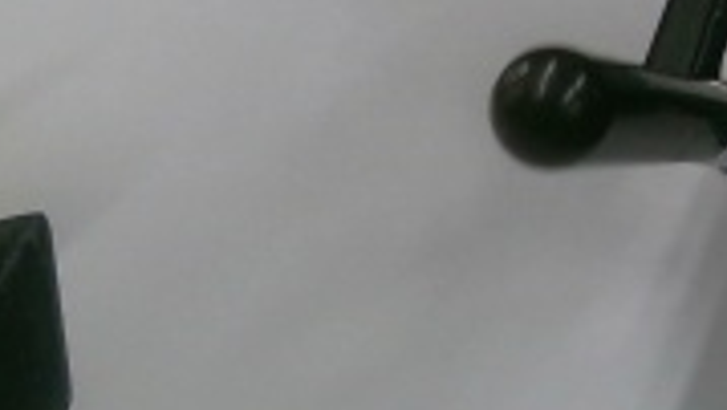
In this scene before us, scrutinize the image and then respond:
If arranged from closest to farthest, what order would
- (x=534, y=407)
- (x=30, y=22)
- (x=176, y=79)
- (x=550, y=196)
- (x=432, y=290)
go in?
1. (x=534, y=407)
2. (x=432, y=290)
3. (x=550, y=196)
4. (x=176, y=79)
5. (x=30, y=22)

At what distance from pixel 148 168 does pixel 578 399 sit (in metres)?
0.163

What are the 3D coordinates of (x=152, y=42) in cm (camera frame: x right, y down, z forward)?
(-8.7, -6.8, 36.7)

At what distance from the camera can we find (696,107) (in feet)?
0.474

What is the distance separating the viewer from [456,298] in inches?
10.02

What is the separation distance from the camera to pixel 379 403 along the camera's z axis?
0.228 m

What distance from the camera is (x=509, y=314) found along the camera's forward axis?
0.819ft

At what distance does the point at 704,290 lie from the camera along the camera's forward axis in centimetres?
25.4

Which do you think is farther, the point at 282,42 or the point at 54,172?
the point at 282,42

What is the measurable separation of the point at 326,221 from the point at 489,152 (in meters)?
0.065

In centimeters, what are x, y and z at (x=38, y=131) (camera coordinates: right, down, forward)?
(-11.7, -2.7, 32.2)

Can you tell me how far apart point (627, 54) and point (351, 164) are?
0.423 feet

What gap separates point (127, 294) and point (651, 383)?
0.149 m

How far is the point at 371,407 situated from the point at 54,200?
13.4 centimetres

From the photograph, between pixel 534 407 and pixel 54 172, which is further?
pixel 54 172

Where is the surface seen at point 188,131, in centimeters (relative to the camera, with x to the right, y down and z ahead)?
(-6.3, -2.6, 32.0)

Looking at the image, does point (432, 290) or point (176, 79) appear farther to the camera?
point (176, 79)

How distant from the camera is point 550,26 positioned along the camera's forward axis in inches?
14.51

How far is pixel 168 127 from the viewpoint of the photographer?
1.059 ft

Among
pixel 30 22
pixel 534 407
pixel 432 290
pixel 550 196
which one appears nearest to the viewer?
pixel 534 407

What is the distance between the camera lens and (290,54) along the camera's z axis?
35.7cm

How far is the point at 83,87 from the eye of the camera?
344mm

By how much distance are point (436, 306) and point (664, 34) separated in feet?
0.322
